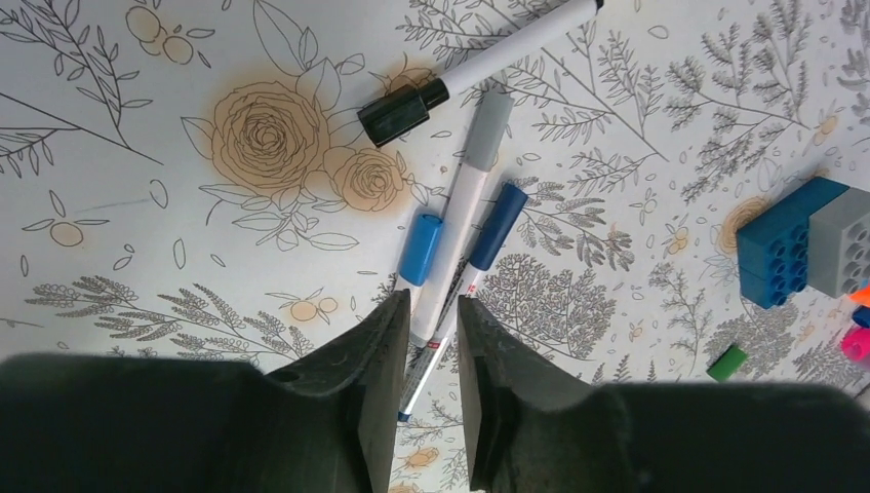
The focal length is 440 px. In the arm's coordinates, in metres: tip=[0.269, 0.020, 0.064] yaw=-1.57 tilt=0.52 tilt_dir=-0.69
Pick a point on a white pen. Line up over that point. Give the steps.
White pen: at (493, 113)
Where the gripper would land: (389, 238)
Gap right in the picture ≈ 0.044 m
Gap up in the picture ≈ 0.053 m
Picture right, in the arm's axes = (cos(yaw), sin(yaw)) = (cos(-1.57), sin(-1.57)) = (0.001, -1.000)
Picture up, in the arm's axes = (-sin(yaw), cos(yaw)) = (1.000, 0.001)
Move = gap right × picture right + gap up × picture up = 0.044 × (0.001, -1.000) + 0.053 × (1.000, 0.001) = (0.053, -0.044) m
Goal = tip + move = (0.269, 0.020) + (0.053, -0.044) = (0.322, -0.024) m
Length of the move = √(0.053² + (-0.044)²) = 0.069 m
Lined up before the move (within 0.02 m)? 0.069 ≥ 0.02, so no
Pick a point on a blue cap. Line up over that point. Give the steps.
Blue cap: at (512, 197)
Where the gripper would land: (389, 238)
Gap right in the picture ≈ 0.055 m
Gap up in the picture ≈ 0.016 m
Picture right, in the arm's axes = (cos(yaw), sin(yaw)) = (cos(-1.57), sin(-1.57)) = (0.001, -1.000)
Picture up, in the arm's axes = (-sin(yaw), cos(yaw)) = (1.000, 0.001)
Move = gap right × picture right + gap up × picture up = 0.055 × (0.001, -1.000) + 0.016 × (1.000, 0.001) = (0.016, -0.055) m
Goal = tip + move = (0.269, 0.020) + (0.016, -0.055) = (0.285, -0.035) m
Length of the move = √(0.016² + (-0.055)²) = 0.057 m
Lined up before the move (within 0.02 m)? 0.057 ≥ 0.02, so no
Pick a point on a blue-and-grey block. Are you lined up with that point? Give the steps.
Blue-and-grey block: at (841, 220)
Where the gripper would land: (389, 238)
Gap right in the picture ≈ 0.253 m
Gap up in the picture ≈ -0.012 m (measured parallel to the ground, though from here the point appears above the landing spot)
Picture right, in the arm's axes = (cos(yaw), sin(yaw)) = (cos(-1.57), sin(-1.57)) = (0.001, -1.000)
Picture up, in the arm's axes = (-sin(yaw), cos(yaw)) = (1.000, 0.001)
Move = gap right × picture right + gap up × picture up = 0.253 × (0.001, -1.000) + (-0.012) × (1.000, 0.001) = (-0.012, -0.253) m
Goal = tip + move = (0.269, 0.020) + (-0.012, -0.253) = (0.257, -0.233) m
Length of the move = √((-0.012)² + (-0.253)²) = 0.253 m
Lined up (within 0.02 m)? 0.253 ≥ 0.02, so no
